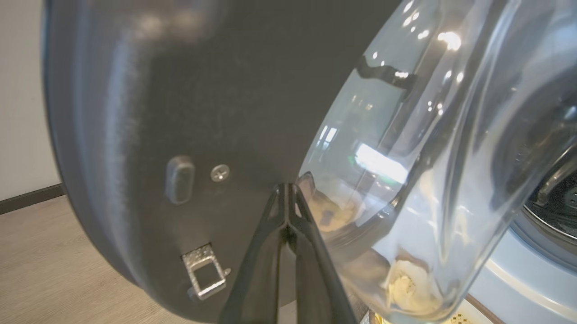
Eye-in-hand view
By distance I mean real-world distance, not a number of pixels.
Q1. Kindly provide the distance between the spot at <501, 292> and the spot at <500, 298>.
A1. 15 mm

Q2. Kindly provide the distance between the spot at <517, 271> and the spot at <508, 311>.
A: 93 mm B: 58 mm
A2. A

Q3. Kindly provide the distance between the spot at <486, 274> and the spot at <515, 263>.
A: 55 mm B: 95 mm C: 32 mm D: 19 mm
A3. A

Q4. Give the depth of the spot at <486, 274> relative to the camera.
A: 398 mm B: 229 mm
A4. A

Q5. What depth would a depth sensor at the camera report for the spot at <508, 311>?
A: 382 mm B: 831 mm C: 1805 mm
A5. A

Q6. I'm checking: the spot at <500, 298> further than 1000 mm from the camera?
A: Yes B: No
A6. B

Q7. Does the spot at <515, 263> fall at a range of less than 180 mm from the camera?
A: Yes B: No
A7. B

